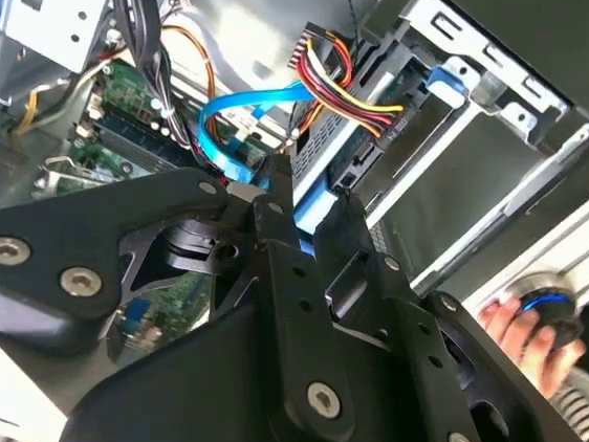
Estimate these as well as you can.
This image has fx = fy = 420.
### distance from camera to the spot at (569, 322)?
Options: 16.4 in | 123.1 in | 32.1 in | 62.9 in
16.4 in

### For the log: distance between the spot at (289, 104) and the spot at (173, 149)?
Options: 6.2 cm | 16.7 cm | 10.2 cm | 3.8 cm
10.2 cm

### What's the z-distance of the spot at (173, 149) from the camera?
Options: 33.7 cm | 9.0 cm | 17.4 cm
33.7 cm

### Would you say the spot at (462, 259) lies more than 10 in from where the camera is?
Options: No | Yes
No

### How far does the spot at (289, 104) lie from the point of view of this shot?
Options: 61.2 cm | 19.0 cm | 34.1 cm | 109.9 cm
34.1 cm

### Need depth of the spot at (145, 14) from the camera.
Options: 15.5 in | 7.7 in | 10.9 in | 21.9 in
7.7 in

